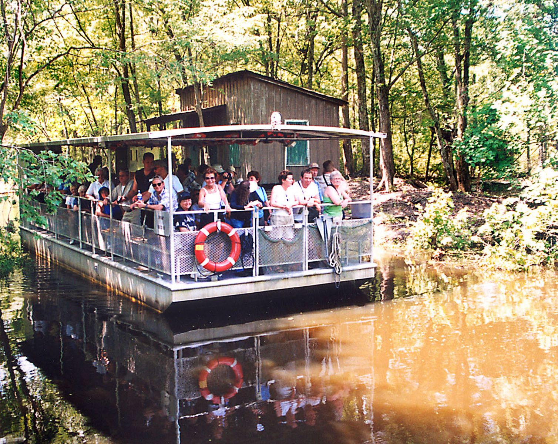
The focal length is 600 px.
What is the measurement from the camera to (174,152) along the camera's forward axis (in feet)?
99.7

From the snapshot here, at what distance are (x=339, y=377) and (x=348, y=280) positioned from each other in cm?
329

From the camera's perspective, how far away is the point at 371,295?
1080 centimetres

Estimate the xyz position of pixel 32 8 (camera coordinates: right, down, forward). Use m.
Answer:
(-5.81, -5.04, 14.12)

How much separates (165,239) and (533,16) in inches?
462

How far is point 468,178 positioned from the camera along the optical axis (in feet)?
67.3

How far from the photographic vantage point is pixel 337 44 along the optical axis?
28.0 metres

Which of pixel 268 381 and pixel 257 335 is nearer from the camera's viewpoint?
pixel 268 381

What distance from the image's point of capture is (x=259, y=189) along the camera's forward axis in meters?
9.98

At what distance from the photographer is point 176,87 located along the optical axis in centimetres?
2748

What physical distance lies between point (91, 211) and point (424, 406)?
813 cm

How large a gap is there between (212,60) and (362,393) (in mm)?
15395

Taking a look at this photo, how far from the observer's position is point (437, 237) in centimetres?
1412

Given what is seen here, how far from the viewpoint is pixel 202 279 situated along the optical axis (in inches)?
359

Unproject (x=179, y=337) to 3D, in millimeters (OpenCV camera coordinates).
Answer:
(-1433, 1667, 8594)

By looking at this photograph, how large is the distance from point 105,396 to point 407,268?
8172 millimetres

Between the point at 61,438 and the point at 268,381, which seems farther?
the point at 268,381

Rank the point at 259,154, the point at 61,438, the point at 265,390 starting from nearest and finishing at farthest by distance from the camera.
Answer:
the point at 61,438 → the point at 265,390 → the point at 259,154

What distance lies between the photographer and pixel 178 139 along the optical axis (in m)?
10.6

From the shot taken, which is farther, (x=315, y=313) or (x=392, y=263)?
(x=392, y=263)

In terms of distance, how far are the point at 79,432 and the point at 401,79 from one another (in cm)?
2672

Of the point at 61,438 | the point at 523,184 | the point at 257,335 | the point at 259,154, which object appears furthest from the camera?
the point at 259,154

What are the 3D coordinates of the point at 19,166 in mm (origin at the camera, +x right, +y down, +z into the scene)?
(-4164, -886, 9578)
